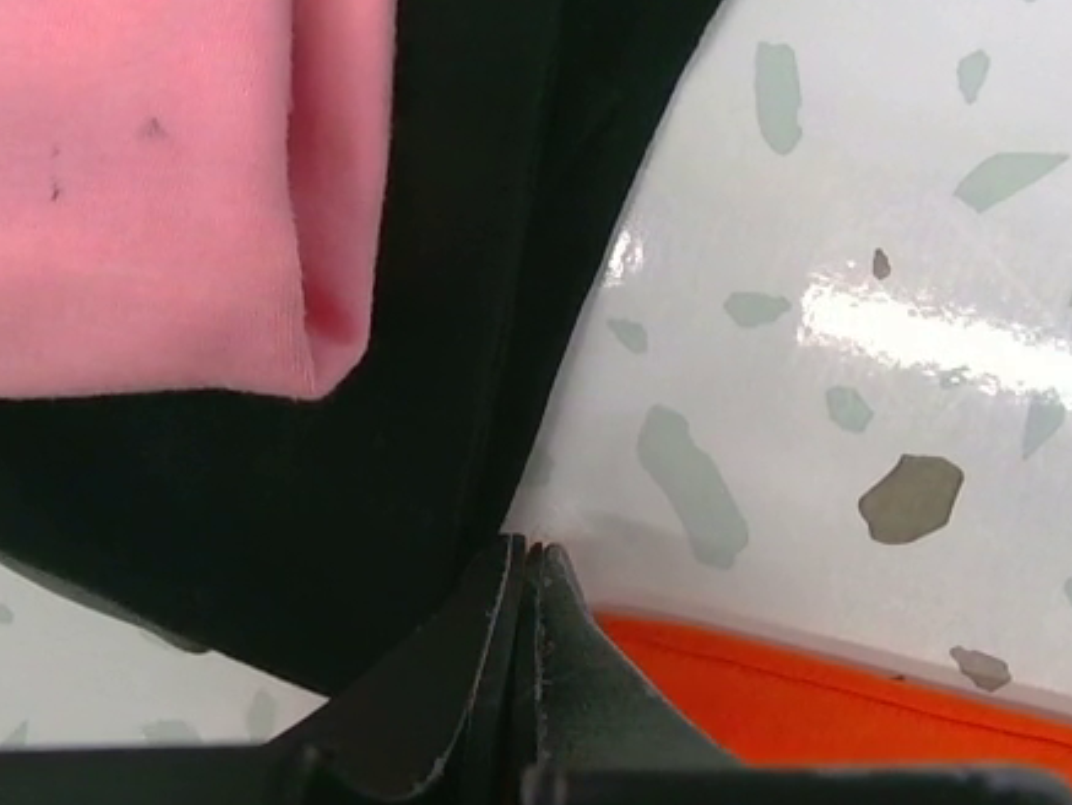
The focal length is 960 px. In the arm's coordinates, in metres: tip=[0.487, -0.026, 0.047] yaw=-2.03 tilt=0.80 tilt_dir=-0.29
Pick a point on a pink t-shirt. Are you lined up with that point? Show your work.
Pink t-shirt: pixel (87, 38)
Going straight down, the gripper lands at: (564, 523)
Offset right in the image ≈ -0.048 m
Offset up in the image ≈ 0.071 m
Image right, in the arm's axes = (cos(yaw), sin(yaw)) = (cos(-2.03), sin(-2.03)) = (-0.443, -0.896)
Image up, in the arm's axes = (-sin(yaw), cos(yaw)) = (0.896, -0.443)
Move = offset right × image right + offset up × image up = -0.048 × (-0.443, -0.896) + 0.071 × (0.896, -0.443) = (0.085, 0.012) m
New position = tip + move = (0.487, -0.026) + (0.085, 0.012) = (0.572, -0.014) m
Distance to move = √(0.085² + 0.012²) = 0.086 m
Lined up (within 0.02 m)? 0.086 ≥ 0.02, so no
